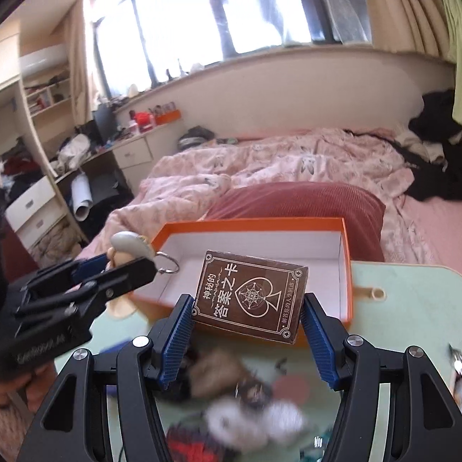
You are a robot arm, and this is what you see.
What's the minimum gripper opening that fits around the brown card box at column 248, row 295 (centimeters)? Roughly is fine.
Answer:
4 cm
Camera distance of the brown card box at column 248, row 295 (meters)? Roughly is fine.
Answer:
0.11 m
